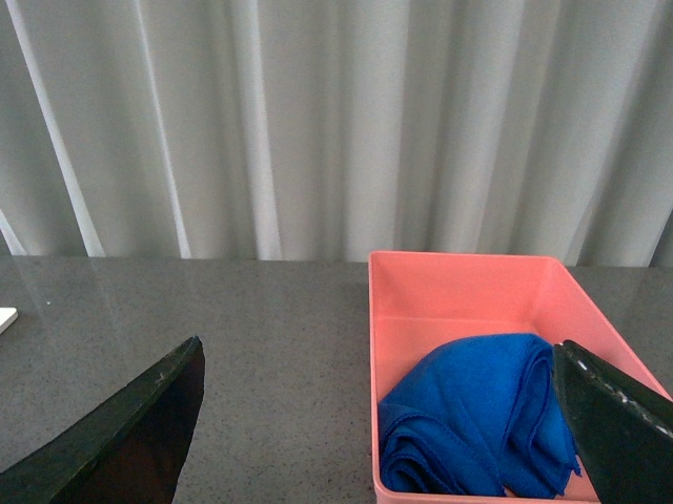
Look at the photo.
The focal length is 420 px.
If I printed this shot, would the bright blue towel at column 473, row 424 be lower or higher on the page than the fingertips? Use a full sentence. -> In the shot, the bright blue towel at column 473, row 424 appears lower than the fingertips.
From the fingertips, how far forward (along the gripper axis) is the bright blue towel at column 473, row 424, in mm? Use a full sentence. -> The axial distance from the jaws to the bright blue towel at column 473, row 424 is 152mm.
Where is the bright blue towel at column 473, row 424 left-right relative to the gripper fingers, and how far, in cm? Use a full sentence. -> Measured sideways from the fingers, the position of the bright blue towel at column 473, row 424 is 10.4cm to the right.
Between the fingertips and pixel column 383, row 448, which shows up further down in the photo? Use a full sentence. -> Pixel column 383, row 448 is further down in the photo.
